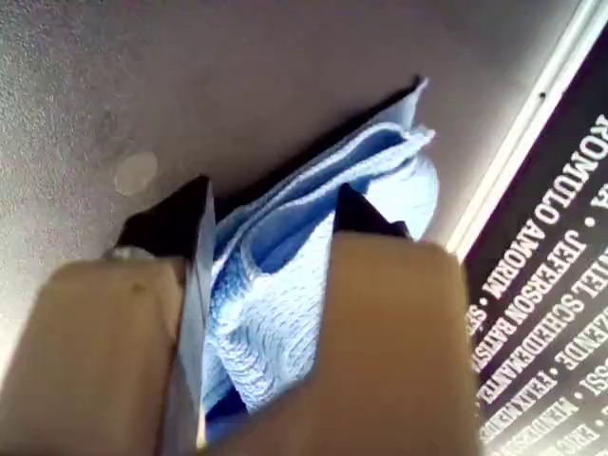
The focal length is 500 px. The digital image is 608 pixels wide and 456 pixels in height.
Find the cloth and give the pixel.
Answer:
(286,294)

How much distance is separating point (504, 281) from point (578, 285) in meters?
0.10

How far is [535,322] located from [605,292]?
4.60 inches

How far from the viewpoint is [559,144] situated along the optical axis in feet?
1.83

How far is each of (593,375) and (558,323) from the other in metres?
0.09

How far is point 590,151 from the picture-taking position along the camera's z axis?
53.8 cm

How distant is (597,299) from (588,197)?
0.14 meters

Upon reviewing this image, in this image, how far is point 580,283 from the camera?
0.63 meters

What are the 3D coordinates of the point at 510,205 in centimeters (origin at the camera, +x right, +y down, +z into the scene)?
(29.2, -3.9, 63.8)

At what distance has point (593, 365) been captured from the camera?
2.218 feet

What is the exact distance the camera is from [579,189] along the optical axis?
56.7 cm

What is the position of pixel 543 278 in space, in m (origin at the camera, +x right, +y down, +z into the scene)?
(0.347, 0.057, 0.662)

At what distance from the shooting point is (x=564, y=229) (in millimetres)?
605

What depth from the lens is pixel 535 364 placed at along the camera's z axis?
29.39 inches

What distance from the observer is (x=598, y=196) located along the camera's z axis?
1.824 feet
